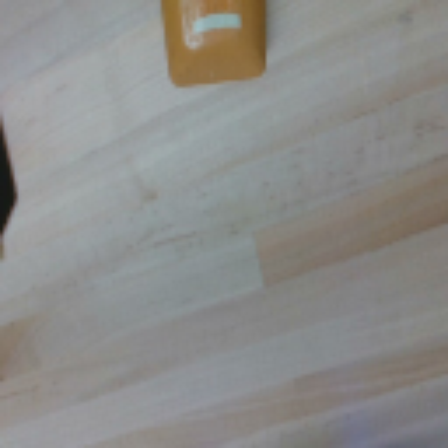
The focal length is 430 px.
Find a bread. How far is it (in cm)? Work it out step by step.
Pixel: (218, 40)
Opposite edges: (166, 43), (264, 43)
Apparent size = 264 − 166 = 98 px
Actual size ≈ 4.3 cm
Distance from the camera = focal length × actual size / apparent size = 430 × 4.3 / 98 = 18.9 cm
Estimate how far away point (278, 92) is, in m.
0.225
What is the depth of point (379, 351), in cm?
30.6
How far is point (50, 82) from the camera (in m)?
0.221
